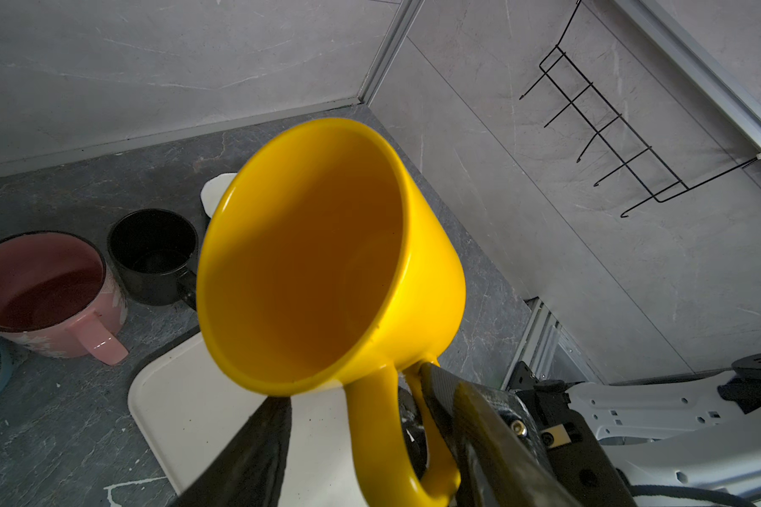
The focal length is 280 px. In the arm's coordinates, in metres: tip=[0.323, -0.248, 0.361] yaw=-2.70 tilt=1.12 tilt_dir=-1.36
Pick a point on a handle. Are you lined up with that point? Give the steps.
Handle: pixel (375, 438)
Spot straight below the gripper: (370, 404)
Gap right in the image ≈ -0.007 m
Gap up in the image ≈ -0.010 m
Image right, in the arm's axes = (cos(yaw), sin(yaw)) = (cos(-2.70), sin(-2.70)) = (-0.904, -0.427)
Image up, in the arm's axes = (-sin(yaw), cos(yaw)) = (0.427, -0.904)
Move = gap right · image right + gap up · image up = -0.007 · (-0.904, -0.427) + (-0.010) · (0.427, -0.904) = (0.002, 0.012) m
Target = tip + move = (0.323, -0.248) + (0.002, 0.012) = (0.325, -0.236) m
Distance to move = √(0.002² + 0.012²) = 0.012 m
Lined up (within 0.02 m)? 0.012 < 0.02, so yes
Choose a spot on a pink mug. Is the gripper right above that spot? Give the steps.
Pink mug: pixel (41, 290)
Spot straight below the gripper: (370, 404)
Gap right in the image ≈ -0.234 m
Gap up in the image ≈ 0.117 m
Image right, in the arm's axes = (cos(yaw), sin(yaw)) = (cos(-2.70), sin(-2.70)) = (-0.904, -0.427)
Image up, in the arm's axes = (-sin(yaw), cos(yaw)) = (0.427, -0.904)
Move = gap right · image right + gap up · image up = -0.234 · (-0.904, -0.427) + 0.117 · (0.427, -0.904) = (0.261, -0.006) m
Target = tip + move = (0.323, -0.248) + (0.261, -0.006) = (0.584, -0.254) m
Distance to move = √(0.261² + (-0.006)²) = 0.261 m
Lined up (within 0.02 m)? 0.261 ≥ 0.02, so no
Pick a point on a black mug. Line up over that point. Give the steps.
Black mug: pixel (153, 254)
Spot straight below the gripper: (370, 404)
Gap right in the image ≈ -0.165 m
Gap up in the image ≈ 0.187 m
Image right, in the arm's axes = (cos(yaw), sin(yaw)) = (cos(-2.70), sin(-2.70)) = (-0.904, -0.427)
Image up, in the arm's axes = (-sin(yaw), cos(yaw)) = (0.427, -0.904)
Move = gap right · image right + gap up · image up = -0.165 · (-0.904, -0.427) + 0.187 · (0.427, -0.904) = (0.229, -0.099) m
Target = tip + move = (0.323, -0.248) + (0.229, -0.099) = (0.552, -0.347) m
Distance to move = √(0.229² + (-0.099)²) = 0.249 m
Lined up before the move (within 0.02 m)? 0.249 ≥ 0.02, so no
